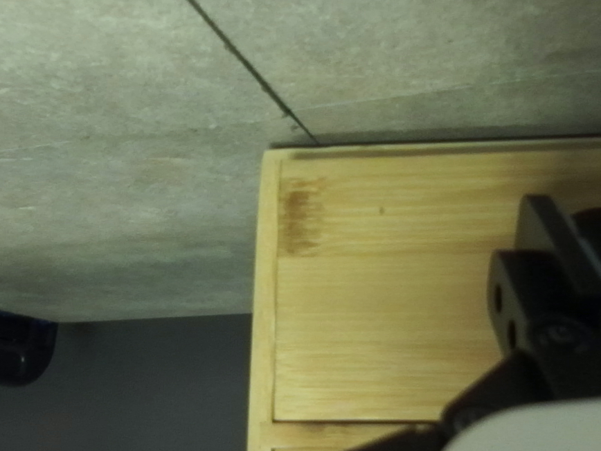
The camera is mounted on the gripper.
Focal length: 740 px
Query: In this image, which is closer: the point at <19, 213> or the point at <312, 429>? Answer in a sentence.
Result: Of the point at <19, 213> and the point at <312, 429>, the lower depth value goes to the point at <312, 429>.
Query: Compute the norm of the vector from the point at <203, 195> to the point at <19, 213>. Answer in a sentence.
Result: distance from the point at <203, 195> to the point at <19, 213> is roughly 0.080 meters
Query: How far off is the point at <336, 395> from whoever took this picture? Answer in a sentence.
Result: Along the camera's viewing axis, the point at <336, 395> is 0.185 meters out.
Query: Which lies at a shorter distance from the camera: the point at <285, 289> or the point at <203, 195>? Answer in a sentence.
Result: From the camera's viewpoint, the closer of the point at <285, 289> and the point at <203, 195> is the point at <285, 289>.
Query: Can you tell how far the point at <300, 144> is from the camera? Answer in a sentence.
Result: From the lens, the point at <300, 144> is about 0.218 meters away.
